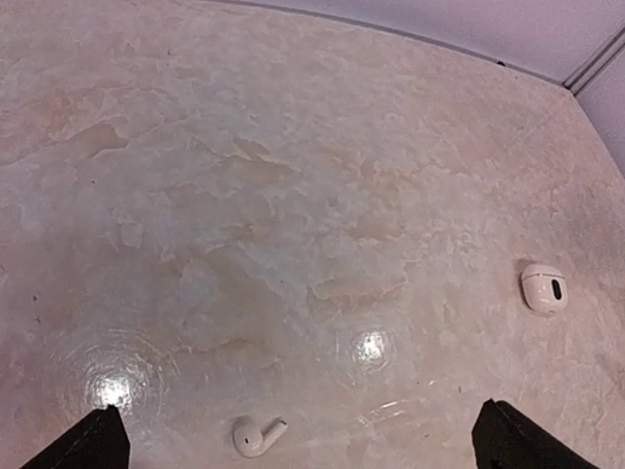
(1) What is the distance between the camera and the earbud near column 256, row 434 (centimeters)? Round it. Say it as you would aloud.
Solution: Twenty-two centimetres.
(2) Please tell me the depth of point column 276, row 36 as seen from the camera. Use centimeters. Round it. Say it as you would aloud.
Solution: Thirty-nine centimetres.
(3) Give me the range from the camera to point column 108, row 148. Use centimeters. Round it. Say it as you would aloud.
Solution: Twenty-six centimetres.
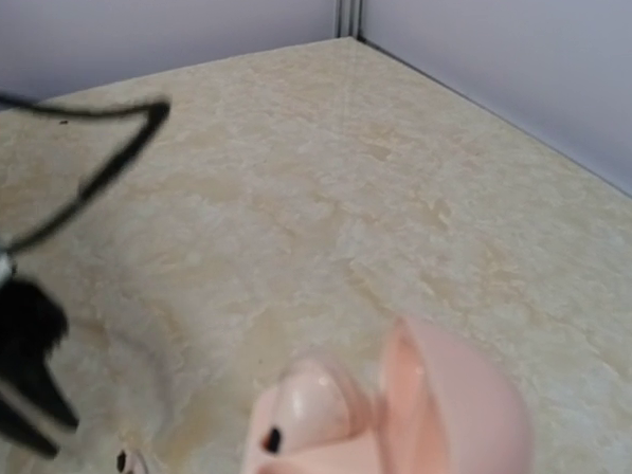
(4) What is the distance between the camera and point column 19, row 449 (centimeters)? Round it. Say it as you would aloud.
Solution: Twenty-nine centimetres.
(5) Please tell me the depth of point column 437, row 252 as seen from the camera. Use centimeters. Round it. Say it as you would aloud.
Solution: Forty-five centimetres.
(6) Give me the range from the camera to point column 349, row 32. Use centimeters. Round it. Say it as you would aloud.
Solution: Ninety-one centimetres.
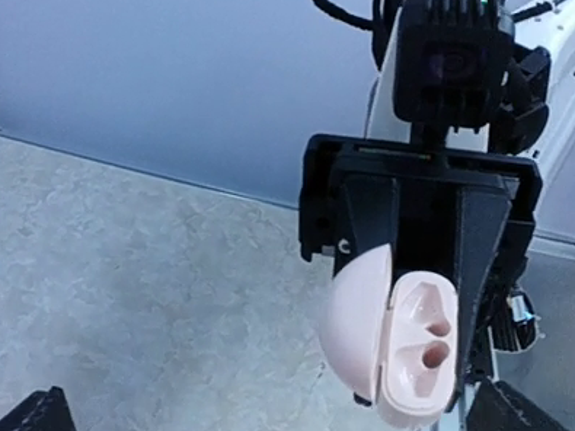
(7) What is the distance between the camera and point column 258, row 114 (centimeters)? Round it. Say it as you would aloud.
Solution: Seventy-one centimetres.
(8) Please tell me the depth of the case near column 418, row 347 as seen from the camera. Use centimeters. Round it. Say it as you would aloud.
Solution: Fourteen centimetres.
(9) Give me the range from the camera to point column 200, row 350. Use centimeters. Round it. Say it as you would aloud.
Solution: Forty-eight centimetres.
